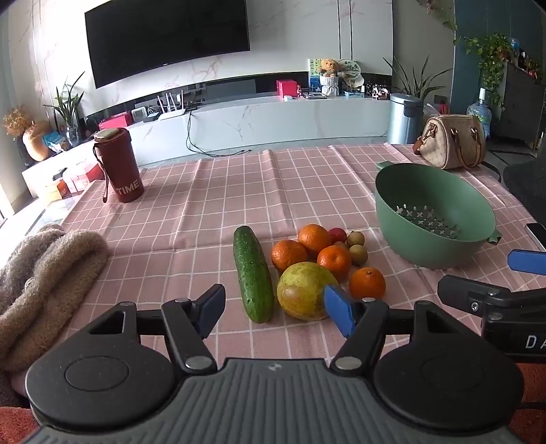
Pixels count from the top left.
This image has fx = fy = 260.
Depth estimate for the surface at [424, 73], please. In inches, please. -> Its depth is about 66.4 in.
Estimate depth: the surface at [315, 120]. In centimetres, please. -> It's 168.3 cm away.
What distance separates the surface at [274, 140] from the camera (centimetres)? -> Depth: 174.2 cm.
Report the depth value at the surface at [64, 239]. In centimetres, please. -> 29.5 cm or so.
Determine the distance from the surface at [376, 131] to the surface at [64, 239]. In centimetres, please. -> Approximately 201.7 cm.
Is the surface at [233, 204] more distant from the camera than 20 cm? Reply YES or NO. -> YES.
